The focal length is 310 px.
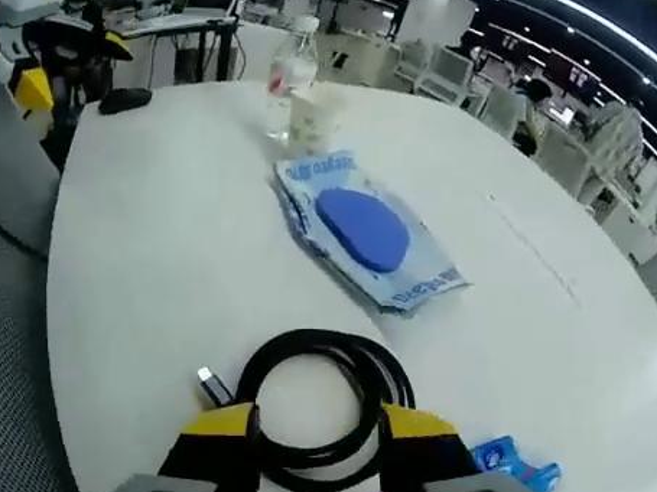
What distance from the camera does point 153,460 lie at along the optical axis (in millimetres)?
118

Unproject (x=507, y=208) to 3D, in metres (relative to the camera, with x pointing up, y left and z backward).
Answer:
(0.072, -0.309, -0.462)

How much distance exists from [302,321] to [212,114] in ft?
1.26

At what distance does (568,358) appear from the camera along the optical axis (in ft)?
0.83

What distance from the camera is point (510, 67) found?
2.55 metres

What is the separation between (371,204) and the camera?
318 mm

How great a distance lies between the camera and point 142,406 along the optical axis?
13.9 centimetres

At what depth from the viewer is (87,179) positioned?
26.6 cm

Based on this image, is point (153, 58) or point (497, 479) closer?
point (497, 479)

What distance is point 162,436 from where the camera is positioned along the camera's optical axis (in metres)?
0.13

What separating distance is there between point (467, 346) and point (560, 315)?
19.6 centimetres

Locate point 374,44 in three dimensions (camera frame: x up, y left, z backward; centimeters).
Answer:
(288.4, -66.4, -360.8)

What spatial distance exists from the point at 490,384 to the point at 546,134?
2165 mm

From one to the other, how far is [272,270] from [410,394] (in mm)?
141

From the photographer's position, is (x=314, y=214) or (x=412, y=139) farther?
(x=412, y=139)

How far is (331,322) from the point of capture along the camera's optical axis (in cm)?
22.0

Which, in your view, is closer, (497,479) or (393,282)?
(497,479)
